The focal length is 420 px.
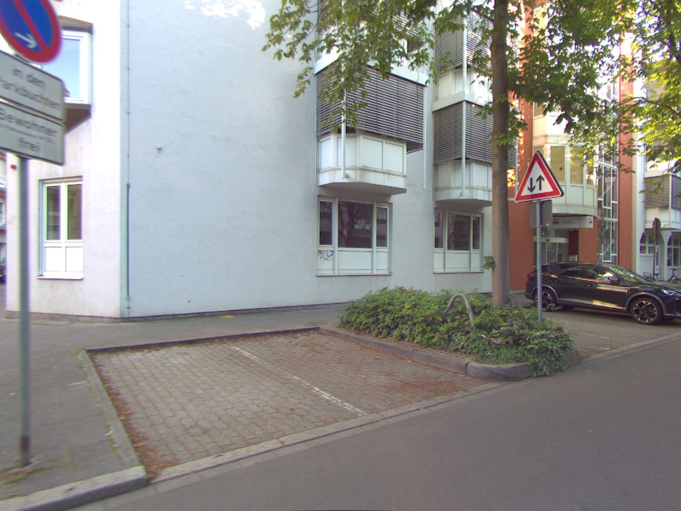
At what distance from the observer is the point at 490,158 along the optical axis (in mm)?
6719

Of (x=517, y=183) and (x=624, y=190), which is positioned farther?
(x=624, y=190)

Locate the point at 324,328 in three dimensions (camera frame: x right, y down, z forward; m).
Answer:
(-0.31, 1.41, 8.45)

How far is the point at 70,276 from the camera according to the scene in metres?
9.07

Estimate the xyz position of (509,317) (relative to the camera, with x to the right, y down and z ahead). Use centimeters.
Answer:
(261, 91, 643)

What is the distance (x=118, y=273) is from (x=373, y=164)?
259 inches

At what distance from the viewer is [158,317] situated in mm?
9038

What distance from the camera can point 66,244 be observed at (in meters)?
9.24

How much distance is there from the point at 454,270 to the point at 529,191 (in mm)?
8321

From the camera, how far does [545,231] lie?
22.1 meters

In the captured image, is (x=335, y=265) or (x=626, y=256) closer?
(x=335, y=265)

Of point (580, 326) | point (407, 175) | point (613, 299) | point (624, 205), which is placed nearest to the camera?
point (580, 326)

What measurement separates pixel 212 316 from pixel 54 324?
3003mm

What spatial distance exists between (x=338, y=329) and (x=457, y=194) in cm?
745

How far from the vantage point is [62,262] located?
9280 mm

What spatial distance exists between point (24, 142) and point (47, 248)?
782 centimetres

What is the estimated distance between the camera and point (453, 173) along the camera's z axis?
1365 centimetres

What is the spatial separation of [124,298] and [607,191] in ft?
80.3

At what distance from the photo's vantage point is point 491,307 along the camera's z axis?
6.67 m

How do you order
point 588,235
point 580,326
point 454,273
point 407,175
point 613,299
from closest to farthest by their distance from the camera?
1. point 580,326
2. point 613,299
3. point 407,175
4. point 454,273
5. point 588,235

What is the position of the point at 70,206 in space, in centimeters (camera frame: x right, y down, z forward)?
(-732, -129, 1147)

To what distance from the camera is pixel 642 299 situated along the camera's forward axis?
10.7 m

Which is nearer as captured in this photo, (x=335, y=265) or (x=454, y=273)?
(x=335, y=265)
